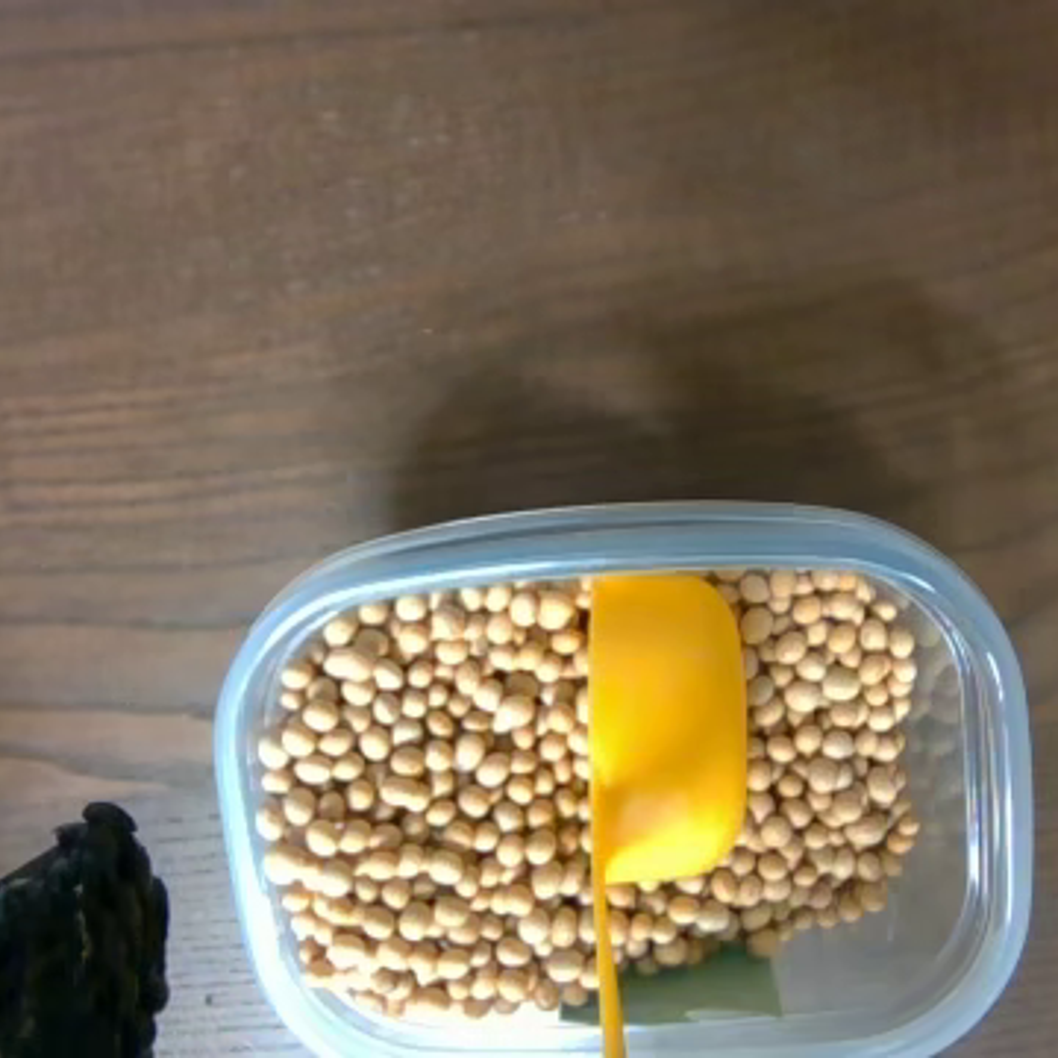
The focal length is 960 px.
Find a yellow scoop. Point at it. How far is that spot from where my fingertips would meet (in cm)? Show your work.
Where the fingertips would meet: at (594, 874), depth ≈ 9.5 cm
Yellow scoop: at (668, 645), depth ≈ 19.5 cm
Forward = object depth - fingertip depth = 19.5 - 9.5 = 10.0 cm
Right of the fingertips ≈ 1.5 cm
Down from the fingertips ≈ -1.0 cm
Total distance = √(forward² + right² + down²) = √(10.0² + 1.5² + (-1.0)²) = 10.2 cm
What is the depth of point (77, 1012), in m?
0.082
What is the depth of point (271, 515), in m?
0.258
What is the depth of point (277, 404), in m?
0.253
